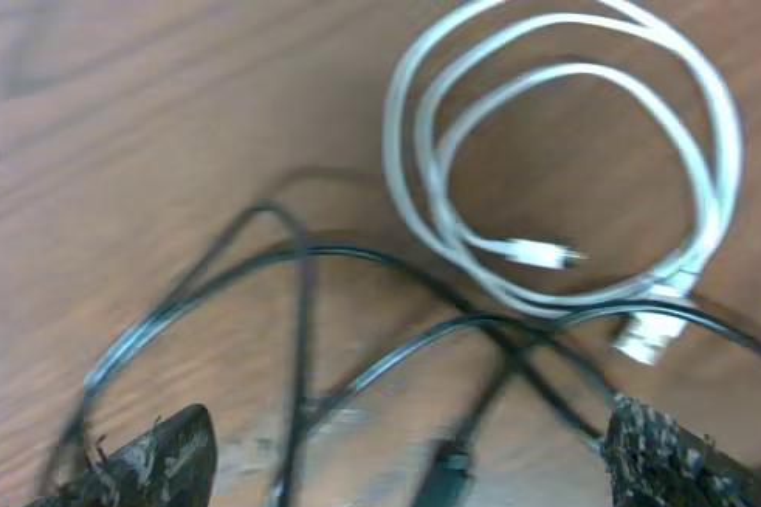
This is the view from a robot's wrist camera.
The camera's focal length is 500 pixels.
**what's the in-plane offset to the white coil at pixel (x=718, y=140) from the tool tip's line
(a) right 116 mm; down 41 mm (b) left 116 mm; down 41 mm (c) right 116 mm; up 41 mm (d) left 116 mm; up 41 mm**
(c)

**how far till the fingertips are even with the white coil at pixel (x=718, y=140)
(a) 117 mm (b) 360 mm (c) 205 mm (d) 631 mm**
(a)

